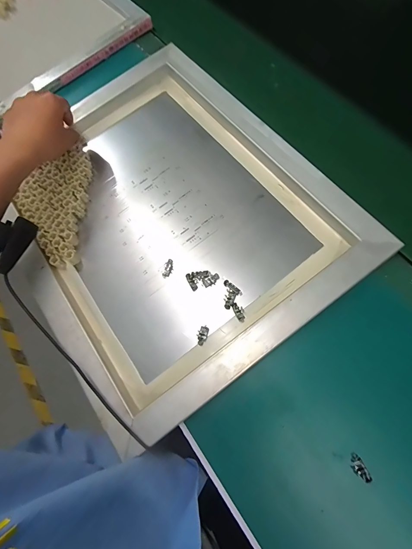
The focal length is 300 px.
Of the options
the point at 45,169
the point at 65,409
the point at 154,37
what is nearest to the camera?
the point at 45,169

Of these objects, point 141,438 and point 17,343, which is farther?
point 17,343

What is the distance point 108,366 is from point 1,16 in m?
0.836

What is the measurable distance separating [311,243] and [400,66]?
533 millimetres

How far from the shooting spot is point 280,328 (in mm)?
357

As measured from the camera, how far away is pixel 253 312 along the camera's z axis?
394 millimetres

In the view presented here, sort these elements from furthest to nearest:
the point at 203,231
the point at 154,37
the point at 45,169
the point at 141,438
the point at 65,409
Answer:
the point at 65,409 > the point at 154,37 > the point at 45,169 > the point at 203,231 > the point at 141,438

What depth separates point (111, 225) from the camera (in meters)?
0.465

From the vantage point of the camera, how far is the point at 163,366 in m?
0.385

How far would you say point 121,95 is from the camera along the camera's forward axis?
1.747 ft

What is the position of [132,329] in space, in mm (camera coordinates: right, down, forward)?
(-100, 75, 413)

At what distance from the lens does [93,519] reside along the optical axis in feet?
0.822

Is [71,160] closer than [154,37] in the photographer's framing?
Yes

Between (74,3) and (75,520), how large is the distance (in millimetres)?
985

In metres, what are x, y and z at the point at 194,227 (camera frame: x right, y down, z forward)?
(-0.017, -0.069, 0.445)

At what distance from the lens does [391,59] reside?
646mm

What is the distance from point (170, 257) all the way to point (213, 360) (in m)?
0.157

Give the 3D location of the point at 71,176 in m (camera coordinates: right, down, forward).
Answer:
(-0.213, -0.155, 0.480)

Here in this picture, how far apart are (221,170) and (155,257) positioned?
16.8 centimetres

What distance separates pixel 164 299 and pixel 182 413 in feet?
0.479

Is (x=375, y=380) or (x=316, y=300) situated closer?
(x=316, y=300)

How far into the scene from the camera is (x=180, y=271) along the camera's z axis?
0.426m

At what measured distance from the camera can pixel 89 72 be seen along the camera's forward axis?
587 millimetres
